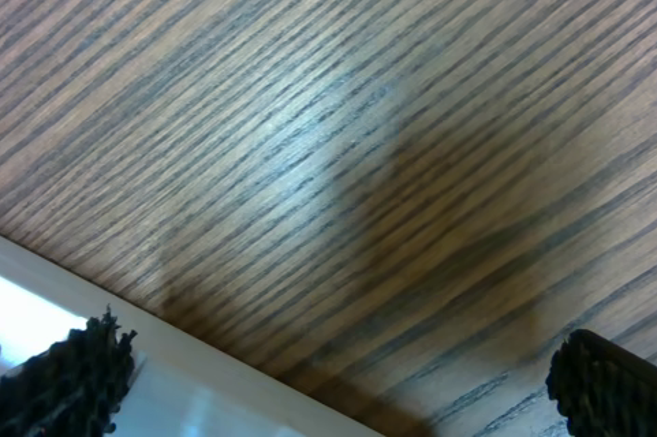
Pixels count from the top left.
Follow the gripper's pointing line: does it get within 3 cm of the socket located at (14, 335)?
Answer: no
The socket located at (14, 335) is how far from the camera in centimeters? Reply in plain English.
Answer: The socket located at (14, 335) has a depth from the camera of 10 cm.
